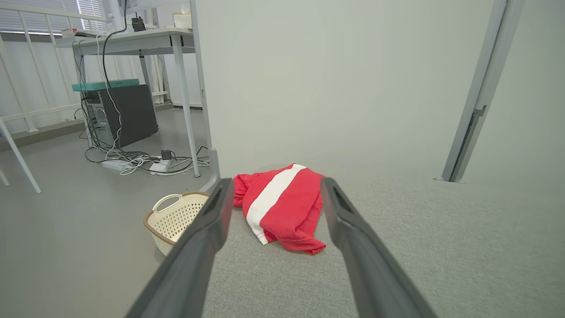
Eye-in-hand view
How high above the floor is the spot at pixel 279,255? About 0.0 centimeters
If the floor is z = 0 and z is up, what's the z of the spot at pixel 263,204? About 3.2 centimeters
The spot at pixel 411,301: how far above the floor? About 17.6 centimeters
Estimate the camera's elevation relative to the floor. About 22.8 centimeters
